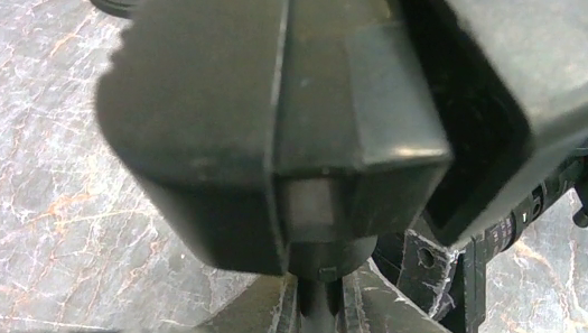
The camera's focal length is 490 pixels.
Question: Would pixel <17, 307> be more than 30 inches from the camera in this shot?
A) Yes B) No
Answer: B

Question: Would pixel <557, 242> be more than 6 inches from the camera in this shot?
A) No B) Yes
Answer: B

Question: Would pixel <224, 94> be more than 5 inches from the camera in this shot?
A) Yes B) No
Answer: B

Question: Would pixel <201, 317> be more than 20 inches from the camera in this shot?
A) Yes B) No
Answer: B

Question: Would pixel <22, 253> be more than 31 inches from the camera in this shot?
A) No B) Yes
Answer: A

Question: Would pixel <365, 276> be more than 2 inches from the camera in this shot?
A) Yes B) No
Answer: A

